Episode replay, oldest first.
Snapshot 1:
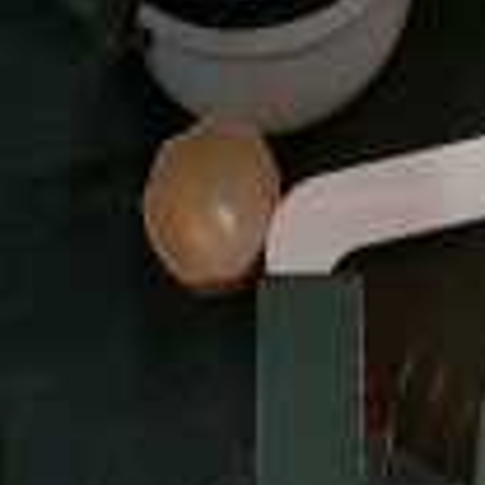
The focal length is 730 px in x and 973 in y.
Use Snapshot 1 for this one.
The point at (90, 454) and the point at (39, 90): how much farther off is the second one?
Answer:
The depth of the point at (39, 90) exceeds that of the point at (90, 454) by 2.0 inches.
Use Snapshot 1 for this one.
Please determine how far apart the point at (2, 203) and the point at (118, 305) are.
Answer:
The distance separating the point at (2, 203) and the point at (118, 305) is roughly 2.3 inches.
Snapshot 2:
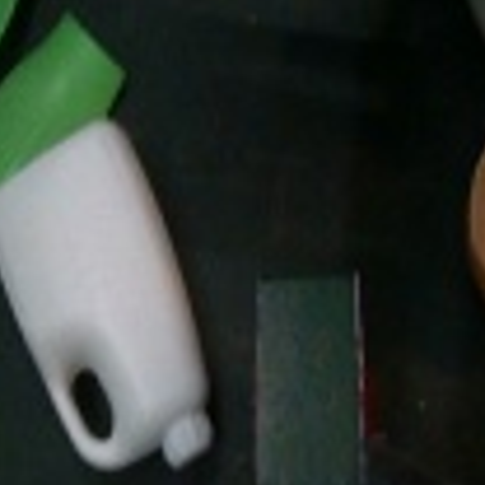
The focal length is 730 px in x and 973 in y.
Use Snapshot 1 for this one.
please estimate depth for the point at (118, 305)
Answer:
Looking through the camera, the point at (118, 305) is about 10.4 inches away.
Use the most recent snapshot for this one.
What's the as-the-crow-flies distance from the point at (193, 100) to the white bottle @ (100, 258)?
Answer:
distance from the point at (193, 100) to the white bottle @ (100, 258) is roughly 2.1 inches
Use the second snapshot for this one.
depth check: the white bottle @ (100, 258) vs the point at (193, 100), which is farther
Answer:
Comparing how far the white bottle @ (100, 258) and the point at (193, 100) are from the camera, the farther is the point at (193, 100).
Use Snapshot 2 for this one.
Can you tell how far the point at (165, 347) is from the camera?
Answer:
The range from the camera to the point at (165, 347) is 7.0 inches.
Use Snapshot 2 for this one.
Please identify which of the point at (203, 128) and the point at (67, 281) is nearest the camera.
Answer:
Checking the point at (203, 128) against the point at (67, 281), the one with less depth is the point at (67, 281).
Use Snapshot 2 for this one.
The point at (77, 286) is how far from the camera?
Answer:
The point at (77, 286) sits 7.1 inches from the camera.
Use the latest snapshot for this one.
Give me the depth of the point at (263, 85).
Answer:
The picture puts the point at (263, 85) at a depth of 8.5 inches.
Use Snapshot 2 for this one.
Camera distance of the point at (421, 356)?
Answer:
The camera's distance to the point at (421, 356) comes out to 7.5 inches.
